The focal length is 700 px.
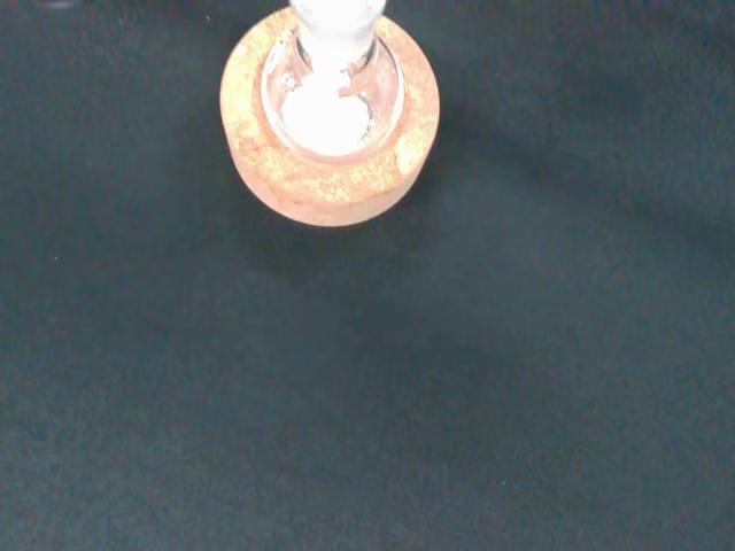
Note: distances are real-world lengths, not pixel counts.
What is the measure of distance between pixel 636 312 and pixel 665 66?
0.11 metres

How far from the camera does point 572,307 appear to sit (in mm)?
276

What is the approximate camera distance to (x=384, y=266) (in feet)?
0.89

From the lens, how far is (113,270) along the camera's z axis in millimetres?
257

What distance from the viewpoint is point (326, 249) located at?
0.881ft

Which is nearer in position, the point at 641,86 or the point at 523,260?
the point at 523,260

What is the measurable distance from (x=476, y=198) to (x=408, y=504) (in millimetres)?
120

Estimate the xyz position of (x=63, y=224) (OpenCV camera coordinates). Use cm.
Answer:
(-11.2, -1.9, 25.9)

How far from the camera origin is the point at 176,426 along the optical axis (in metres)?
0.25

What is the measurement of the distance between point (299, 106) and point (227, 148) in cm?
4.5

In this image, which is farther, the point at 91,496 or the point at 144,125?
the point at 144,125

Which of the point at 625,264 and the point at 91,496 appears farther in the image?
the point at 625,264

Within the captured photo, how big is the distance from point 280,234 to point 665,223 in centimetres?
15.6

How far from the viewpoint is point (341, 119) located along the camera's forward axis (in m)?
0.24

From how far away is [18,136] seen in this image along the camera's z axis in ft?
0.86

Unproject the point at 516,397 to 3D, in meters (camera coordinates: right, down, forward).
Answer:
(0.055, 0.046, 0.265)

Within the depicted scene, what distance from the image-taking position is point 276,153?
0.24 meters

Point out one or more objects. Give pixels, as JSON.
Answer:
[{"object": "round glass flask", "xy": [331, 96]}]
